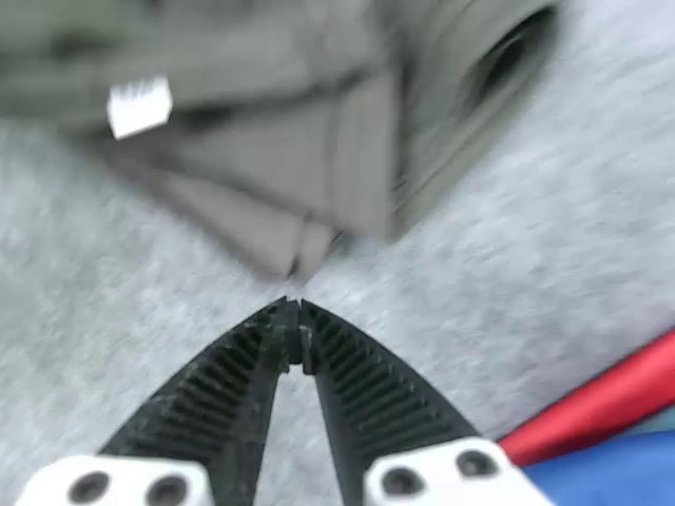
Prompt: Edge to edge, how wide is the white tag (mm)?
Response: 22

